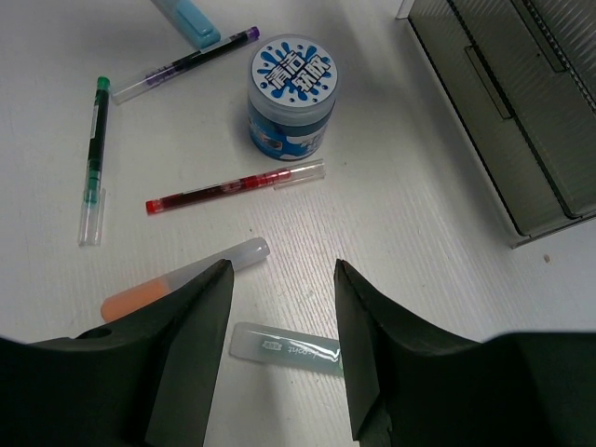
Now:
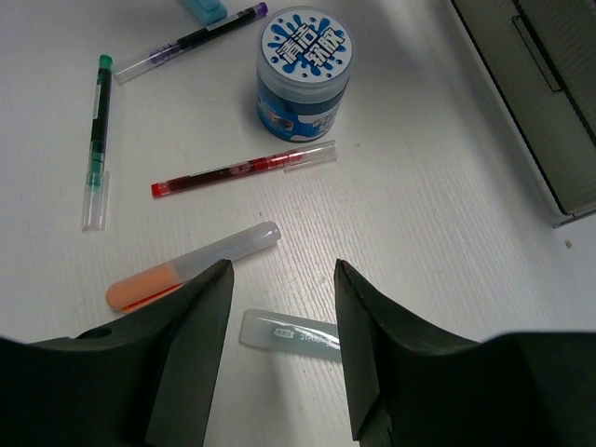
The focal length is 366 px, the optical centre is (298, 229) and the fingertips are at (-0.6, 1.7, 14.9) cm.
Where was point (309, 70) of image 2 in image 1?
[297, 95]
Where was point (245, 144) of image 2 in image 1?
[236, 163]
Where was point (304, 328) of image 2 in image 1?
[292, 340]
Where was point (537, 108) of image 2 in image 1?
[494, 132]
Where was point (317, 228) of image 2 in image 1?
[305, 244]
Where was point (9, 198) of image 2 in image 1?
[8, 215]
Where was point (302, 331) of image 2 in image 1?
[290, 343]
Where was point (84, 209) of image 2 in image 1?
[80, 225]
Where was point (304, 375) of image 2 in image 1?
[291, 386]
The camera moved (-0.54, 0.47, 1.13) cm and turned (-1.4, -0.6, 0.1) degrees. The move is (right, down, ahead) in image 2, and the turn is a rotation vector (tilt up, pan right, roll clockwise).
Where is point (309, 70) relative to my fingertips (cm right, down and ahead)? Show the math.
Same point in image 1: (297, 95)
Lens distortion: small
Corrected for the turn = (297, 95) rotated by (1.4, 0.6, -0.1) degrees = (301, 85)
Disparity in y = 85 - 70 = 15 px
Pixels from centre = 85 - 229 = -144 px
Depth = (focal length * move down - pixels from centre * move ahead) / disparity = (366 * 0.47 - (-144) * 1.13) / 15 = (172.02 - (-162.72)) / 15 = 334.74 / 15 = 22.3 cm
Right of the camera = (x - centre x) * depth / focal length = (309 - 298) * 22.3 / 366 = 0.7 cm
Down from the camera = (y - centre y) * depth / focal length = (70 - 229) * 22.3 / 366 = -9.7 cm
From the fingertips = (right, down, depth) - fingertips = (0.7, -9.7, 22.3) - (-0.6, 1.7, 14.9) = (1.3, -11.4, 7.4) cm
Between the fingers? no
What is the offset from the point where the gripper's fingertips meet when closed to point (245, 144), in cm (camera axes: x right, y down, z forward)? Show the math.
Same point in image 1: (236, 163)
Lens distortion: small, but the parallax is too slight for a reliable depth
Estimated depth ~ 28.4 cm
Right of the camera = (x - centre x) * depth / focal length = (245 - 298) * 28.4 / 366 = -4.1 cm
Down from the camera = (y - centre y) * depth / focal length = (144 - 229) * 28.4 / 366 = -6.6 cm
From the fingertips = (right, down, depth) - fingertips = (-4.1, -6.6, 28.4) - (-0.6, 1.7, 14.9) = (-3.5, -8.3, 13.5) cm
Between the fingers? no
